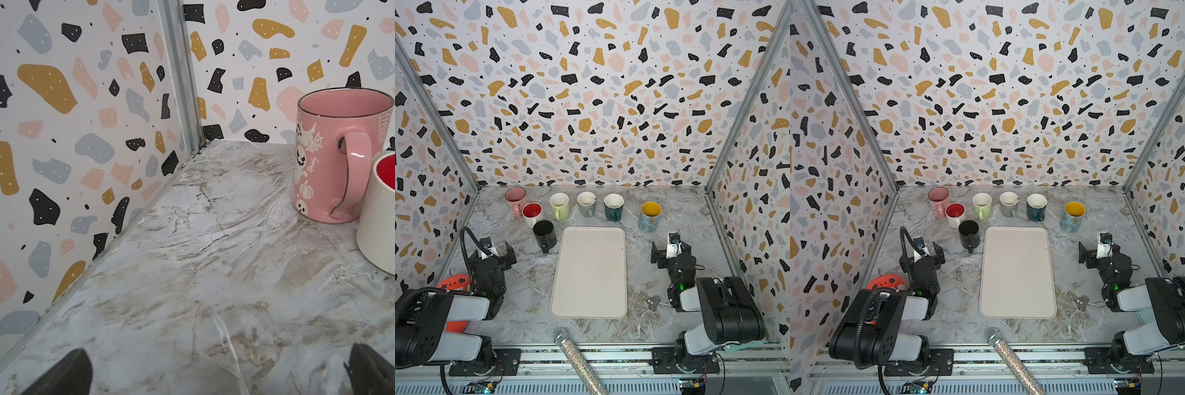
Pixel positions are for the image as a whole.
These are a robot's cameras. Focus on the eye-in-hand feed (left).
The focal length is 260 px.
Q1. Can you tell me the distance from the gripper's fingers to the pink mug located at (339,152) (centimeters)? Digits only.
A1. 20.3

